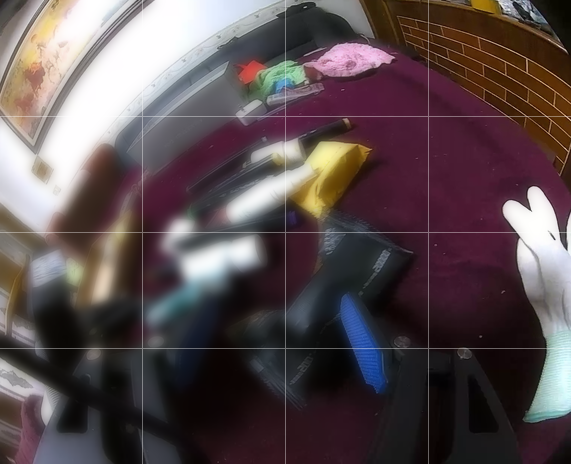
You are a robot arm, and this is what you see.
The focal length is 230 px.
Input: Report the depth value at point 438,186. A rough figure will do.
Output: 16 centimeters, roughly.
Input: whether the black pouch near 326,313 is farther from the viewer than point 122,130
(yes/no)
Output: No.
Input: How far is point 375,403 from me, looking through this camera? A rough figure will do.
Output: Its depth is about 11 centimeters.
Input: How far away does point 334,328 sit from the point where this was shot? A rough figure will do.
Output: I'd say 12 centimeters.
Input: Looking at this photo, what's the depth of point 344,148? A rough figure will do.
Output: Estimated at 19 centimeters.
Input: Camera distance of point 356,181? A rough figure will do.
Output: It's 21 centimeters away.
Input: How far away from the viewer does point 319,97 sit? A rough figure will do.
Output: Estimated at 33 centimeters.
